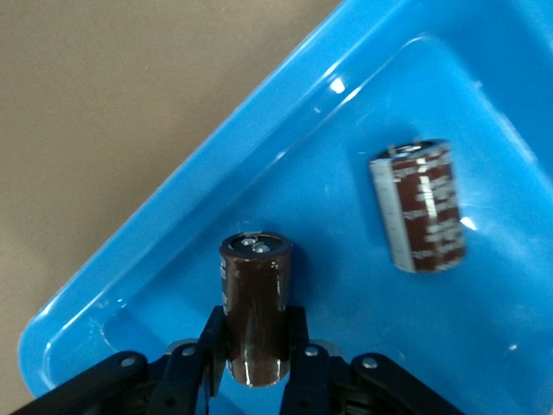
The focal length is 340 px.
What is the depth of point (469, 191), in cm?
14.6
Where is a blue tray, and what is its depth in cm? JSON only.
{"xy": [392, 71], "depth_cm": 13.3}
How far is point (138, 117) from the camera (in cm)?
14.8
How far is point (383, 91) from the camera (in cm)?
13.5
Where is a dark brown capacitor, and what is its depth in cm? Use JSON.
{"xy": [256, 257], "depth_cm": 12.9}
